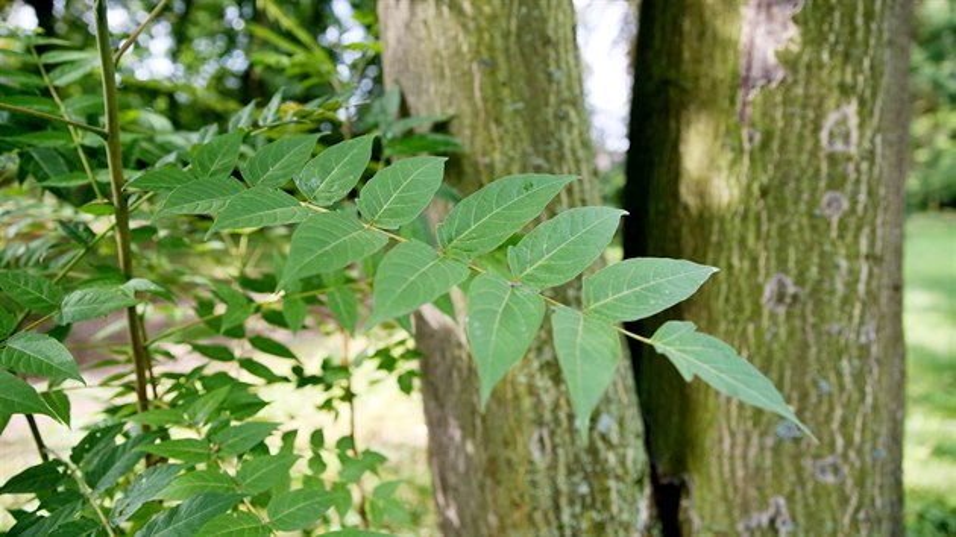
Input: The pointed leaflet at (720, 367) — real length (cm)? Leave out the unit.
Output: 8.3
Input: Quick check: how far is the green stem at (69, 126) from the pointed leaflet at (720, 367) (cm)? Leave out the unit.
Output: 50.3
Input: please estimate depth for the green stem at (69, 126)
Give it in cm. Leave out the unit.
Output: 62.8
